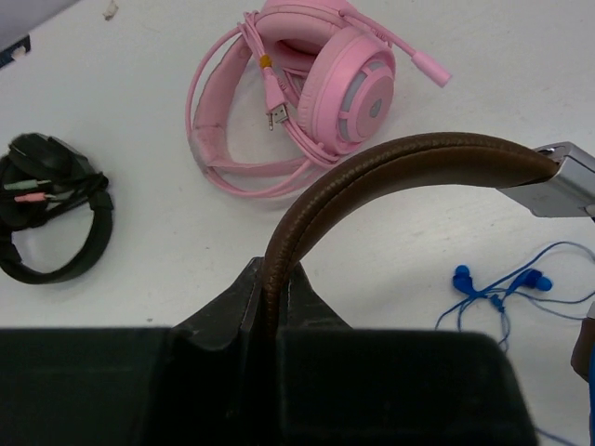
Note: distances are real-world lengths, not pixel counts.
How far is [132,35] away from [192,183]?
0.808ft

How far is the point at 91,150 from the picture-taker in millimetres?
481

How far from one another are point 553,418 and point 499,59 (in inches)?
12.30

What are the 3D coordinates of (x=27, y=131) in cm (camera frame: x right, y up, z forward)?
(-38.4, 13.9, 52.6)

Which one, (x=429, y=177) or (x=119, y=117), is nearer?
(x=429, y=177)

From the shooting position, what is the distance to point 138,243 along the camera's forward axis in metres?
0.431

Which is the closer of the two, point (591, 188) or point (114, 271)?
point (591, 188)

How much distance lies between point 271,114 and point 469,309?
0.241 metres

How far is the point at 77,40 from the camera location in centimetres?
52.7

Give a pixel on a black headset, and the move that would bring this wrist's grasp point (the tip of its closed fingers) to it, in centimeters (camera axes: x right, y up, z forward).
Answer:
(51, 199), offset (-27.2, 4.8, 27.0)

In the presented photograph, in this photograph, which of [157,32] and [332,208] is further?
[157,32]

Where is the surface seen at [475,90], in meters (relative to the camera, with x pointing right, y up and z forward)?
(0.175, 0.128, 0.342)

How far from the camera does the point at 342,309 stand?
1.131 ft

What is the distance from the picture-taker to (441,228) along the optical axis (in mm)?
330

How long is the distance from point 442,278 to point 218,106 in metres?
0.281

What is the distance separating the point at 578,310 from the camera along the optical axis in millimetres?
287

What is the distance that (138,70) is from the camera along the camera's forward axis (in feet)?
1.573

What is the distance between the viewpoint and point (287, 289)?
4.21 inches
